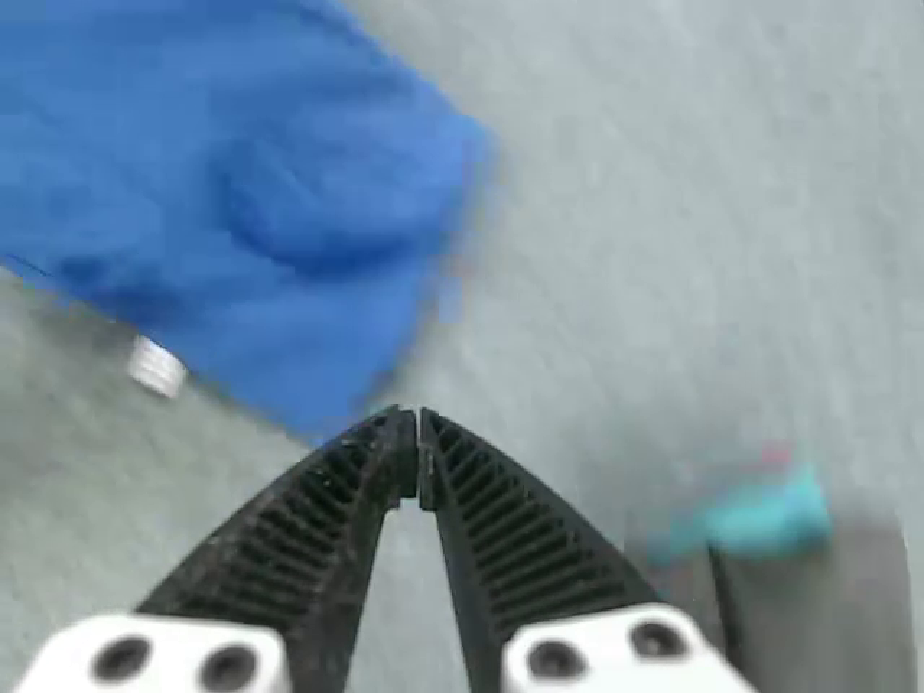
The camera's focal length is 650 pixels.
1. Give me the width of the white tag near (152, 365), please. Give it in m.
0.015 meters
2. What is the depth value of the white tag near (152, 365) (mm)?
248 millimeters
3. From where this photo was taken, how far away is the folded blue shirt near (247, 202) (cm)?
25.0 centimeters
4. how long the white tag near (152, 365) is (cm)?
2.1 centimeters
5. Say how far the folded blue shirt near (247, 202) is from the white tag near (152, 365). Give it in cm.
7.1 centimeters
